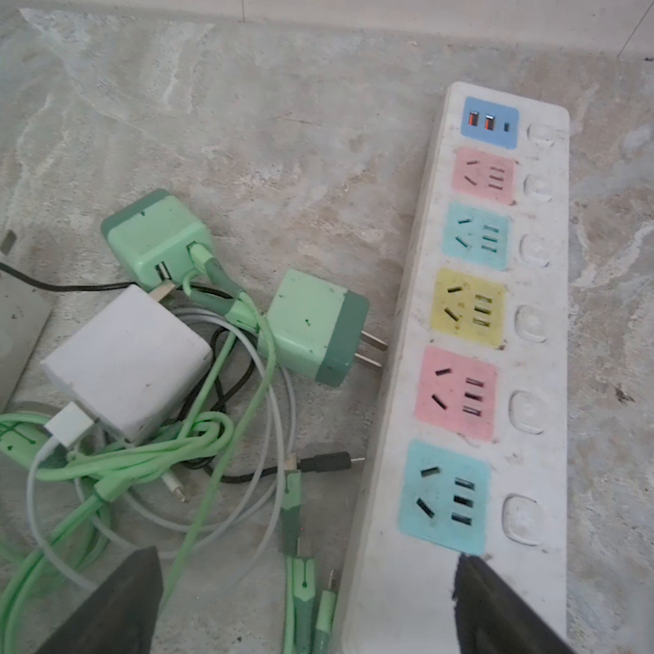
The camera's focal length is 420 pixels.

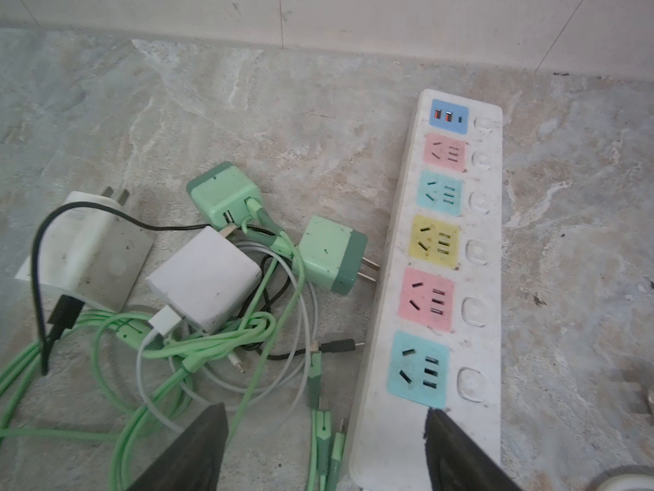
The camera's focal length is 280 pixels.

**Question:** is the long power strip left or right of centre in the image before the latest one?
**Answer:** right

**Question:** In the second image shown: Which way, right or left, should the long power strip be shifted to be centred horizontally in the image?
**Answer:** left

